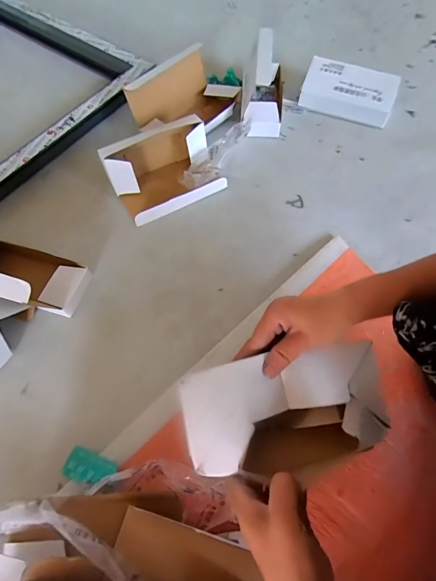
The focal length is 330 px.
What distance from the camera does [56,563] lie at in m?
0.357

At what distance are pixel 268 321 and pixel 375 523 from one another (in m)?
0.357

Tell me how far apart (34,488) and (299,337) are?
446 mm

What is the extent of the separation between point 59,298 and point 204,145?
0.443 metres

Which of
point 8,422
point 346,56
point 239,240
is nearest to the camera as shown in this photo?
point 8,422

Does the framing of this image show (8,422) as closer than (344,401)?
No

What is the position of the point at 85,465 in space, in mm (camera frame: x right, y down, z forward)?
(-198, 261, 489)

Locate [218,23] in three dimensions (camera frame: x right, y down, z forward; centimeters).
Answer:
(0.3, -87.0, 108.8)

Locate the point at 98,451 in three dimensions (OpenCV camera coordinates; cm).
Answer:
(-18.3, 24.6, 50.3)

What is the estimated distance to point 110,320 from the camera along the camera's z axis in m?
0.606

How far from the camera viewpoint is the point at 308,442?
36.2 centimetres

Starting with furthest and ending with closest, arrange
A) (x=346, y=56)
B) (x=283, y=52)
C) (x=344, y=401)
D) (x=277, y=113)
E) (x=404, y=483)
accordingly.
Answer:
(x=283, y=52)
(x=346, y=56)
(x=277, y=113)
(x=404, y=483)
(x=344, y=401)

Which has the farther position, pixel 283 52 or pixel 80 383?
pixel 283 52

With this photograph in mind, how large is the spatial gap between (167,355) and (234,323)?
0.437 feet

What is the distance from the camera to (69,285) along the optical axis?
0.611 m

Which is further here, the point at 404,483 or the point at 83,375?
the point at 83,375

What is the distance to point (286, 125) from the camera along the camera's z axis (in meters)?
0.842

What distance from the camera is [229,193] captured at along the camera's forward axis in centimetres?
73.0

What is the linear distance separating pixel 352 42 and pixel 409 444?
3.856 ft

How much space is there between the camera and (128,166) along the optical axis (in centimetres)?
66.7

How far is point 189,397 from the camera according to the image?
1.105ft

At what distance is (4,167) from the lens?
2.276ft

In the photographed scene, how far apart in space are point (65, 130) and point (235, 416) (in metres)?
0.731
